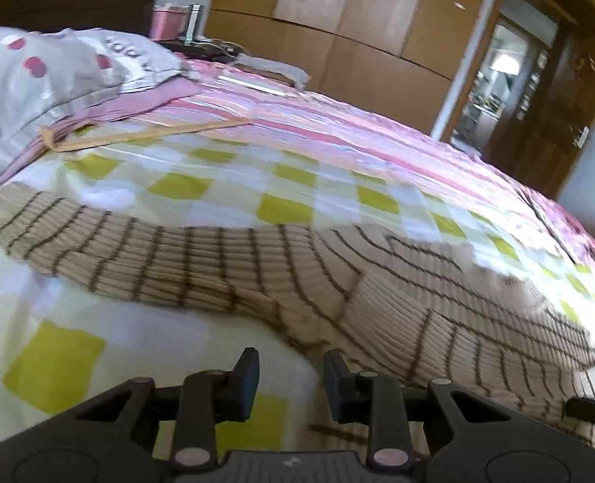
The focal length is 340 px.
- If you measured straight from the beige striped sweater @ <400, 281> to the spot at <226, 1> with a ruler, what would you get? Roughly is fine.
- 7 ft
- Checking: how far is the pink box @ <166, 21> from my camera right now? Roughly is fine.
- 4 ft
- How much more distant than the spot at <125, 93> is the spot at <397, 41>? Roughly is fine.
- 4 ft
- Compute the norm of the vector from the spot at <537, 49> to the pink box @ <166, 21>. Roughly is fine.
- 14 ft
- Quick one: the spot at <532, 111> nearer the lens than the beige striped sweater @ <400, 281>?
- nope
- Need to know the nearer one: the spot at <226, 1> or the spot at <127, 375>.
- the spot at <127, 375>
